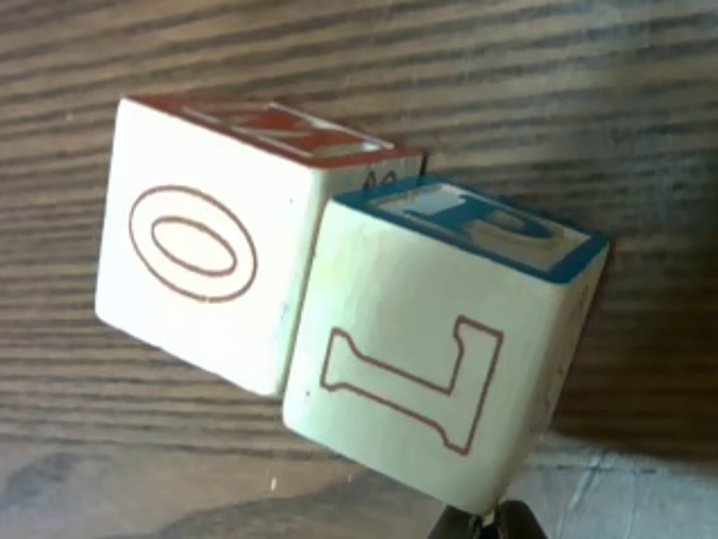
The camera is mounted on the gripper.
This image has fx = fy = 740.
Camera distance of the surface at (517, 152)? I'd estimate 10.3 centimeters.
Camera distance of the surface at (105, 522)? I'd estimate 16.1 centimeters.
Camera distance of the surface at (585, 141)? I'd estimate 9.8 centimeters.
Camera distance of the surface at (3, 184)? I'd estimate 15.3 centimeters.
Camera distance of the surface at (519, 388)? I'd estimate 7.8 centimeters.
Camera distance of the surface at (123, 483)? I'd estimate 15.6 centimeters.
